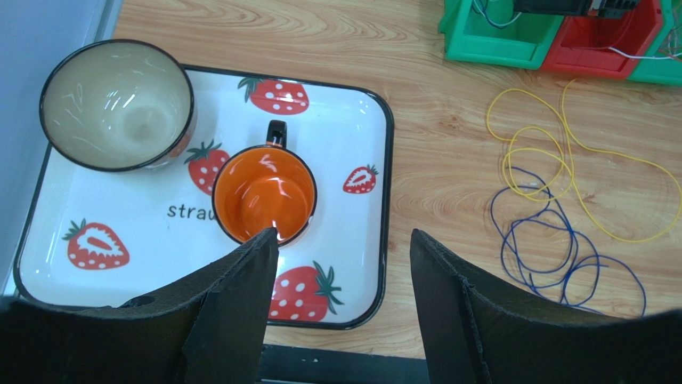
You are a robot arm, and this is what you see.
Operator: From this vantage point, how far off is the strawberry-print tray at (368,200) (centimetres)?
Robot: 38.8 centimetres
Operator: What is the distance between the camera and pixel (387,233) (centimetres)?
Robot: 37.3 centimetres
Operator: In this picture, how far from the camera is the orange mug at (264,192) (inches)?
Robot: 14.5 inches
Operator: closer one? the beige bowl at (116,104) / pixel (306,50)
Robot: The beige bowl at (116,104)
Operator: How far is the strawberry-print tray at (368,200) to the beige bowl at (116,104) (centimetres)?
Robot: 27.8 centimetres
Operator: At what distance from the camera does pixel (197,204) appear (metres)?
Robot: 0.367 metres
